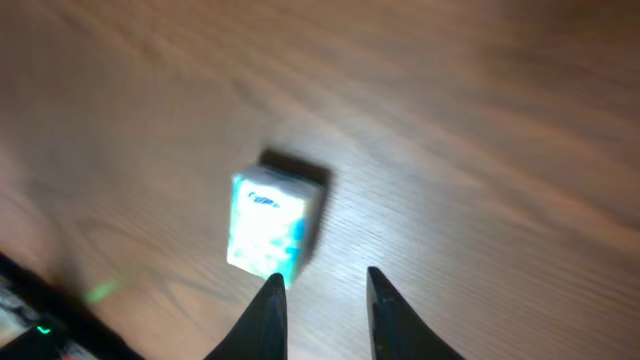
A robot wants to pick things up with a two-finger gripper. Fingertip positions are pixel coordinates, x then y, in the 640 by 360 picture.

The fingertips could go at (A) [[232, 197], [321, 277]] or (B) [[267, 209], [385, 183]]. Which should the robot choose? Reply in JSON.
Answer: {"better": "A", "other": "finger_hits_object"}

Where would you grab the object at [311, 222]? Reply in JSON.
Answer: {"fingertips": [[277, 267], [332, 191]]}

